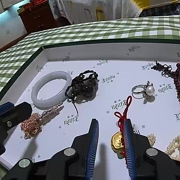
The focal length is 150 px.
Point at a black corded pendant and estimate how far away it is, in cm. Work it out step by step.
Location: (84, 84)
Endpoints: (72, 101), (95, 71)
Span in the image = sqrt((95 - 72)^2 + (101 - 71)^2) = 38 px
Actual span ≈ 5.1 cm
Distance from the camera = focal length * actual span / span in the image = 150 * 5.1 / 38 = 20.1 cm
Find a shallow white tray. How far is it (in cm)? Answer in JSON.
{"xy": [111, 76], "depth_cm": 20.8}
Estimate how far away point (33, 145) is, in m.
0.15
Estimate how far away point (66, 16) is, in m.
1.49
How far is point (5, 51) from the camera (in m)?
0.45
